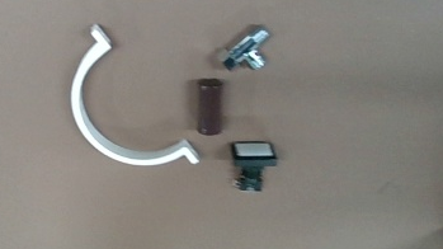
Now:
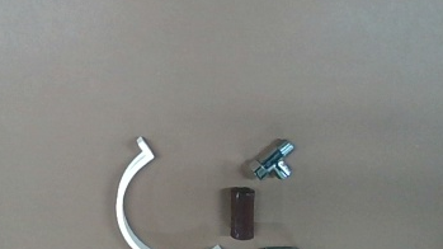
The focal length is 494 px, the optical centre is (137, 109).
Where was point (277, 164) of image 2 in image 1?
[249, 53]
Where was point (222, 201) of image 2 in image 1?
[189, 93]
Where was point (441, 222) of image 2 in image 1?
[430, 115]
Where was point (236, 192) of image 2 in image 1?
[203, 85]
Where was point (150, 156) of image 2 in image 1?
[106, 47]
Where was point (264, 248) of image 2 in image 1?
[234, 142]
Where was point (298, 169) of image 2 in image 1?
[273, 58]
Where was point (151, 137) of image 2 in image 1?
[109, 25]
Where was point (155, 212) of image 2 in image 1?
[116, 106]
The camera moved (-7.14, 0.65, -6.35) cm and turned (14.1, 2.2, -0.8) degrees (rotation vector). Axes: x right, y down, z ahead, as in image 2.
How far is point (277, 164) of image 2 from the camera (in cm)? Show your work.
In image 1: (249, 53)
Lens distortion: small
Corrected for the turn = (249, 53) rotated by (-14.1, -2.2, 0.8) degrees = (229, 177)
Shift in x = 229 - 277 = -48 px
Pixels from centre = 229 - 137 = 92 px
Depth = (focal length * move right - pixels from centre * move ahead) / shift = (494 * (-7.14) - 92 * (-6.35)) / (-48) = (-3527.16 - (-584.2)) / (-48) = -2942.96 / (-48) = 61.3 cm
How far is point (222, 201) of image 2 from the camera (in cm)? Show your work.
In image 1: (189, 93)
Lens distortion: small
Corrected for the turn = (189, 93) rotated by (-14.1, -2.2, 0.8) degrees = (170, 217)
Shift in x = 170 - 222 = -52 px
Pixels from centre = 170 - 137 = 33 px
Depth = (focal length * move right - pixels from centre * move ahead) / shift = (494 * (-7.14) - 33 * (-6.35)) / (-52) = (-3527.16 - (-209.55)) / (-52) = -3317.61 / (-52) = 63.8 cm
